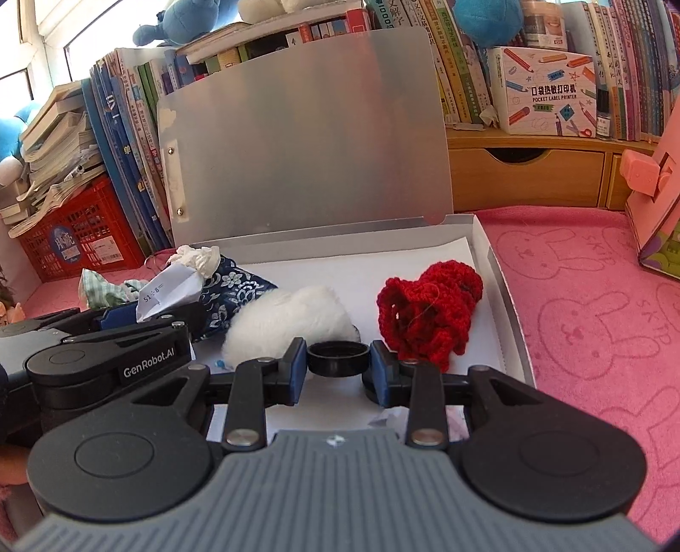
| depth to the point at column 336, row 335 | 7 in |
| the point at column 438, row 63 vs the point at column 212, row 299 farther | the point at column 438, row 63 |
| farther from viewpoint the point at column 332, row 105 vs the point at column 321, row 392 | the point at column 332, row 105 |
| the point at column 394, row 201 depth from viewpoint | 11 in |
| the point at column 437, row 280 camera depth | 7 in |
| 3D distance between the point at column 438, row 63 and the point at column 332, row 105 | 6 in |
